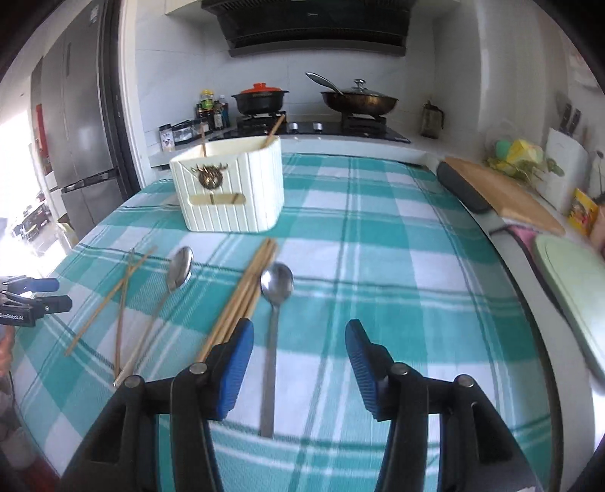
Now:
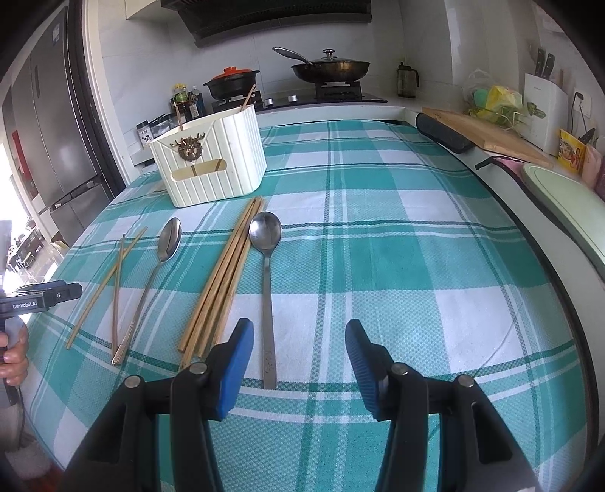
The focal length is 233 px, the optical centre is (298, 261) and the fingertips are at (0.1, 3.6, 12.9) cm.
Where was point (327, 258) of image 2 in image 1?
[333, 320]
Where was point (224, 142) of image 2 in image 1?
[246, 177]
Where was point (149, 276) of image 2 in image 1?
[156, 303]
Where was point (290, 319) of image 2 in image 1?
[292, 377]
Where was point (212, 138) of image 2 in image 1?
[235, 171]
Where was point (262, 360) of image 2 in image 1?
[262, 411]
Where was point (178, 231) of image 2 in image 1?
[189, 263]
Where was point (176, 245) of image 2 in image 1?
[186, 276]
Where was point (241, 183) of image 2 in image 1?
[257, 220]
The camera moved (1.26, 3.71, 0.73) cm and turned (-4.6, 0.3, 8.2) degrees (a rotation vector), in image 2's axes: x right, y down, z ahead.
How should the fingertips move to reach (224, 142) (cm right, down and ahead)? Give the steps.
Same point in image 1: (246, 177)
Lens distortion: too large to triangulate
Estimated depth ≈ 26.9 cm
Right of the camera ≈ -9.8 cm
Down from the camera ≈ -15.9 cm
Offset = (right, down, depth) - fingertips = (-9.8, -15.9, 26.9) - (0.1, 3.6, 12.9) = (-9.9, -19.5, 14.0) cm
Between the fingers? no
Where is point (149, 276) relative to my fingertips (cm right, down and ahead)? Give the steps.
Same point in image 1: (156, 303)
Lens distortion: too large to triangulate
Estimated depth ≈ 23.6 cm
Right of the camera ≈ -17.7 cm
Down from the camera ≈ 1.7 cm
Offset = (right, down, depth) - fingertips = (-17.7, 1.7, 23.6) - (0.1, 3.6, 12.9) = (-17.8, -1.9, 10.7) cm
Between the fingers? no
